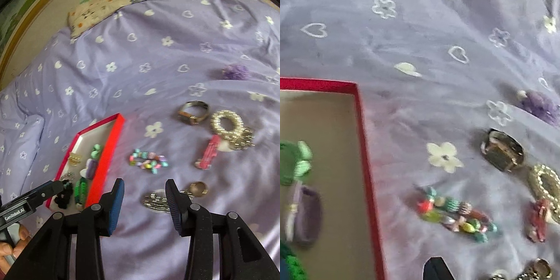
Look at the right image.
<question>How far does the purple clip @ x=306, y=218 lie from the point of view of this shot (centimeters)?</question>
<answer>19.3 centimeters</answer>
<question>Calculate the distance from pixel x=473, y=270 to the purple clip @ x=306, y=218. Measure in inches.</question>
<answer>5.6 inches</answer>
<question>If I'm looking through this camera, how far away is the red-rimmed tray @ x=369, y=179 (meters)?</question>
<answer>0.223 meters</answer>
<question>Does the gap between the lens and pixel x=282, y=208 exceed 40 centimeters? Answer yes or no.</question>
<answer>No</answer>
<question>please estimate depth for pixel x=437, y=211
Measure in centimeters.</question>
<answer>25.8 centimeters</answer>
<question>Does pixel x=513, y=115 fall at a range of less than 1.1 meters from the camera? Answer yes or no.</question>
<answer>Yes</answer>
